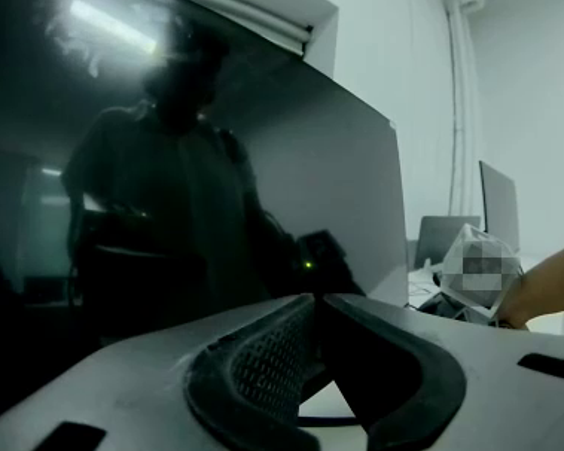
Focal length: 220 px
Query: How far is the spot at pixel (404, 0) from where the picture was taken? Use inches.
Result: About 29.1 inches.
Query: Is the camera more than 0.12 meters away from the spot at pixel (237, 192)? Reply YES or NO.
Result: YES
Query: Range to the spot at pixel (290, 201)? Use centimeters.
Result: About 21.1 centimeters.
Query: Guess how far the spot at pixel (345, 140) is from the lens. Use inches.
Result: It's roughly 10.6 inches from the lens.
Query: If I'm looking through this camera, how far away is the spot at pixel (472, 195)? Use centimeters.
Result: That's 110.2 centimeters.
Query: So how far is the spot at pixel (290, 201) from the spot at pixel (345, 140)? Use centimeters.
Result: Roughly 12.9 centimeters in a straight line.
